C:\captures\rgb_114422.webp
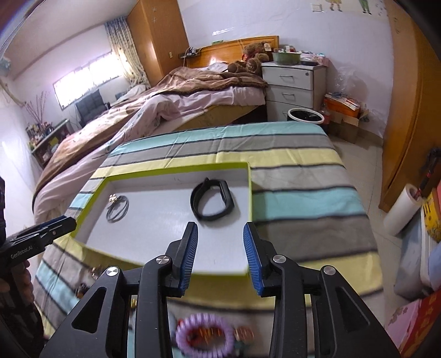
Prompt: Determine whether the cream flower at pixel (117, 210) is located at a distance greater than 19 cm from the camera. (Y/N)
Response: Y.

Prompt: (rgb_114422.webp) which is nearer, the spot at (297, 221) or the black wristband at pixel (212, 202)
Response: The spot at (297, 221).

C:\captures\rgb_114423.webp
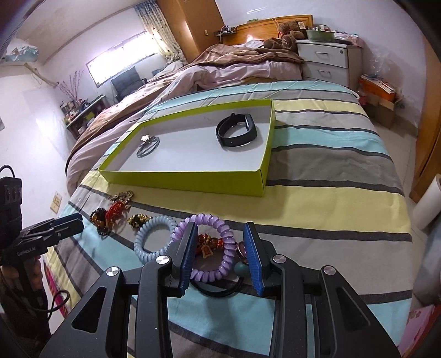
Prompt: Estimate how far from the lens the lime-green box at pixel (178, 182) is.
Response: 17.9 cm.

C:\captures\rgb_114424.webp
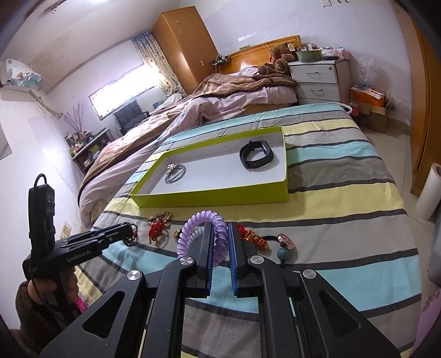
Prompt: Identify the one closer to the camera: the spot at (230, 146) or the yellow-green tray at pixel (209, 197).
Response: The yellow-green tray at pixel (209, 197).

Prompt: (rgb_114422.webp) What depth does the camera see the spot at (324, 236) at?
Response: 16.0 cm.

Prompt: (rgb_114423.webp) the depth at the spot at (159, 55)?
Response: 216.6 cm.

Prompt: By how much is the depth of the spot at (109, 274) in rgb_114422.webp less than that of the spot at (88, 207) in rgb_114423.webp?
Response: 18.5 cm.

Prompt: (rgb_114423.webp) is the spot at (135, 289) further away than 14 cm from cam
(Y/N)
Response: N.

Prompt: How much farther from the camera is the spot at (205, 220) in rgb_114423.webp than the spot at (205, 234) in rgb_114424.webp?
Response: 2.6 cm.

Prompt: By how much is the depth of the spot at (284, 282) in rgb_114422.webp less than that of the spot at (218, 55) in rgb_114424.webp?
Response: 190.6 cm.

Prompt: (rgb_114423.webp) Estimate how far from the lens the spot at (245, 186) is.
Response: 15.0 cm.

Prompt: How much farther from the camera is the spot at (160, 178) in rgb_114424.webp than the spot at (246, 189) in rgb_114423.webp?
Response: 21.8 cm.

